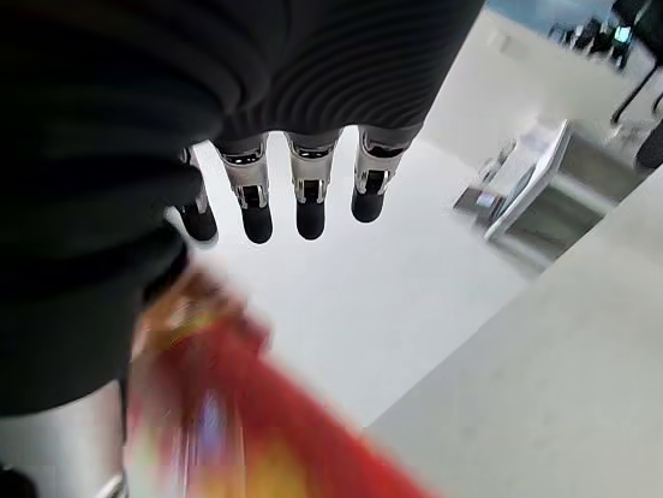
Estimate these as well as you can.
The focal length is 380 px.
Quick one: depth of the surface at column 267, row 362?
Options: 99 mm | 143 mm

143 mm

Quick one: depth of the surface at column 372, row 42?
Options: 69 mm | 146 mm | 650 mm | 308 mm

69 mm

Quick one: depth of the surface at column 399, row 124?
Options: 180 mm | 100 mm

100 mm

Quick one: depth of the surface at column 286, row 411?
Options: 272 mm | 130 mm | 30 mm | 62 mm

130 mm

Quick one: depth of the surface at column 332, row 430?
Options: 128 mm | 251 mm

128 mm

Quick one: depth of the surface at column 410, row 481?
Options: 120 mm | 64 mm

120 mm

